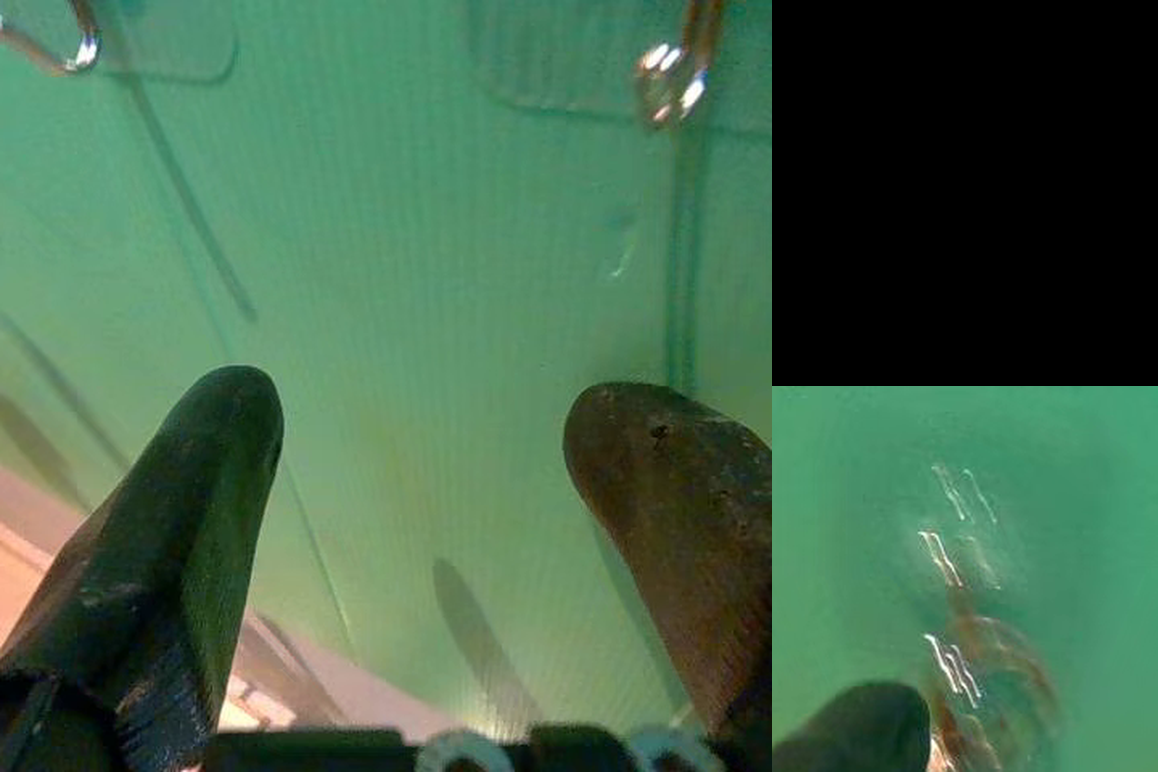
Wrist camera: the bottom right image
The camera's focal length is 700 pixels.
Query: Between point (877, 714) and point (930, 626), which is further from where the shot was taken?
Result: Point (930, 626) is further.
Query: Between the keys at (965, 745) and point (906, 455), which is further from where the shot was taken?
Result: The keys at (965, 745) is further.
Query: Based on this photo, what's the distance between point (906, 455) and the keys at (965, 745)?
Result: I get 68 mm.
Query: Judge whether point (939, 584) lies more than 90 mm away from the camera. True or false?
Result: True.
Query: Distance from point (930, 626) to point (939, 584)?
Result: Roughly 11 mm in a straight line.
